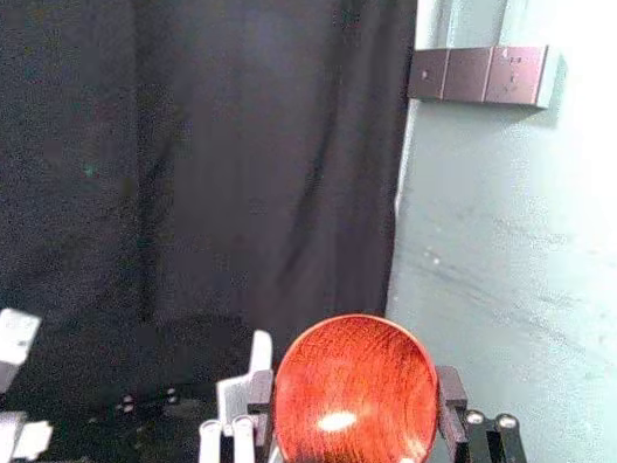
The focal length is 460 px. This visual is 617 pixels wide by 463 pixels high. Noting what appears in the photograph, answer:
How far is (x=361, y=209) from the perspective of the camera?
3.053 ft

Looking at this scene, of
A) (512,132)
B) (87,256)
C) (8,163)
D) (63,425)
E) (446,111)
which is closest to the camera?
(63,425)

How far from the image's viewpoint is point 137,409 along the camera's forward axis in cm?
45.0

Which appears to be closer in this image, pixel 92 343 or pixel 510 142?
pixel 510 142

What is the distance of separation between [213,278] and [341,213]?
11.20 inches

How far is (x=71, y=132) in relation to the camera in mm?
698

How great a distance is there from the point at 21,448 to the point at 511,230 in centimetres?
69.1

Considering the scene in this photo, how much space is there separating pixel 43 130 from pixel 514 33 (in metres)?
0.74

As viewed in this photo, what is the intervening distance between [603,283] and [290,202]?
1.774 feet

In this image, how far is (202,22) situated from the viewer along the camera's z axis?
0.74 m

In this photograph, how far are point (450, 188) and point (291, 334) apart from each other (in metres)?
0.46

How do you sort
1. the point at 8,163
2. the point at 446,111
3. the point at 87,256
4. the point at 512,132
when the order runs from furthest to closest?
the point at 446,111 > the point at 87,256 > the point at 512,132 > the point at 8,163

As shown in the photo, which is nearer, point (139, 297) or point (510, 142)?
point (510, 142)

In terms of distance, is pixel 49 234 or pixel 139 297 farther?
pixel 139 297

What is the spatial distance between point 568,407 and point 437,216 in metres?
0.38

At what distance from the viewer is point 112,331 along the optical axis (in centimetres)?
83.8

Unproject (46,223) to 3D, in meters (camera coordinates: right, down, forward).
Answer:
(-0.411, -0.012, 0.730)

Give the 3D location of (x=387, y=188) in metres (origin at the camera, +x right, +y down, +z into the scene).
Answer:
(0.159, -0.086, 0.919)

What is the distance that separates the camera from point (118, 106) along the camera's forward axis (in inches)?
27.99

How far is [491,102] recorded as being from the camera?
71.8 centimetres

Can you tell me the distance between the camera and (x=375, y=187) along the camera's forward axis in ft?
3.01

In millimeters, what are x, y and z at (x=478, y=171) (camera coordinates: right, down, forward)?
(296, -105, 787)

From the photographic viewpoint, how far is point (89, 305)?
31.85 inches
